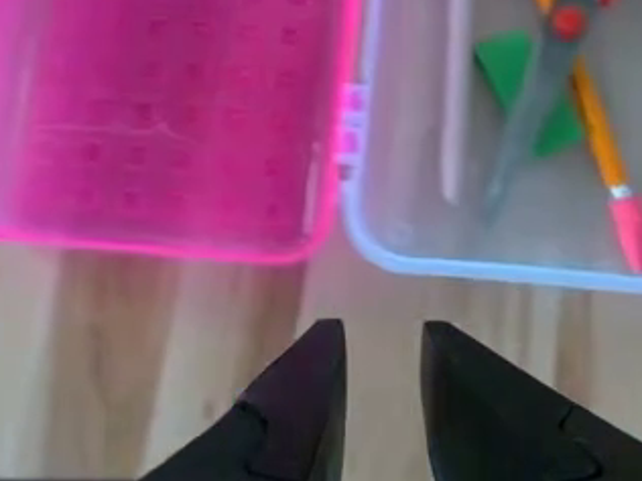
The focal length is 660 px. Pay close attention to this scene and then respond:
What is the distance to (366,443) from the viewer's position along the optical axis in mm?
218

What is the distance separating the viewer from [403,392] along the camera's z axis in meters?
0.22

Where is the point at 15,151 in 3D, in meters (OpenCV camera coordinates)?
(-0.113, -0.033, 0.245)

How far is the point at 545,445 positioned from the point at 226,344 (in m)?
0.17

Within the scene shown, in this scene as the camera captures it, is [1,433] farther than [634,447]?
Yes

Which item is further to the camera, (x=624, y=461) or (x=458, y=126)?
(x=458, y=126)

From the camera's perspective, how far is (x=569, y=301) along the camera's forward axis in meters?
0.22

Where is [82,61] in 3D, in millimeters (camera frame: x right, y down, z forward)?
(-91, -68, 251)

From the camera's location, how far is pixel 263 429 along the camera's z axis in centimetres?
6.7

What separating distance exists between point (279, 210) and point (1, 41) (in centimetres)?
12.9

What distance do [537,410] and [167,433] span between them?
0.17m

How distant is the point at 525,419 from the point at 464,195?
0.17 meters

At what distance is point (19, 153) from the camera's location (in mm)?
245

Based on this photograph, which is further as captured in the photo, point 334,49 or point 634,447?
point 334,49

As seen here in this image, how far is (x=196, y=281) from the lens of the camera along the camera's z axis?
233 mm

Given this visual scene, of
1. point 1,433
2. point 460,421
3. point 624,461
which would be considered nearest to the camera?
point 624,461

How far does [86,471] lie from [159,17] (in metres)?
0.17

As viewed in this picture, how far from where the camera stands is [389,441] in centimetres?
21.8

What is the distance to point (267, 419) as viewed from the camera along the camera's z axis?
0.07 m

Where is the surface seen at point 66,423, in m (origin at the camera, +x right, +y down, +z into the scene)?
(-0.087, 0.062, 0.224)

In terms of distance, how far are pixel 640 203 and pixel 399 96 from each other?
9.3 cm

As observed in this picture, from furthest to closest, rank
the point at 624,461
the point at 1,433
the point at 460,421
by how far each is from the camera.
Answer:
the point at 1,433
the point at 460,421
the point at 624,461

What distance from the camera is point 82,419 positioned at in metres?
0.22
